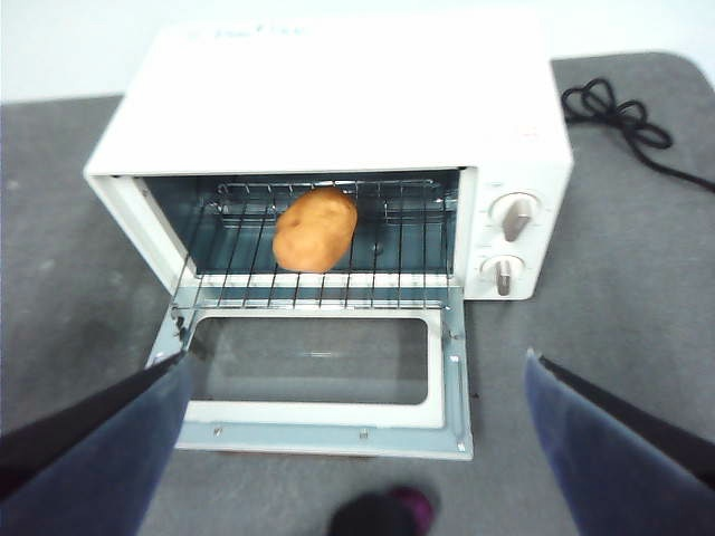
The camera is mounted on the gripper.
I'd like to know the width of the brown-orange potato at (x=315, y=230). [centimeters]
6.7 centimeters.

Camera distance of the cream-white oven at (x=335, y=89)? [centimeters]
41.6 centimeters.

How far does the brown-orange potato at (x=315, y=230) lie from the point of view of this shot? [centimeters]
42.1 centimeters.

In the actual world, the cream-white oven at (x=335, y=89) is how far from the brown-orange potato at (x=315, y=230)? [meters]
0.117 meters.

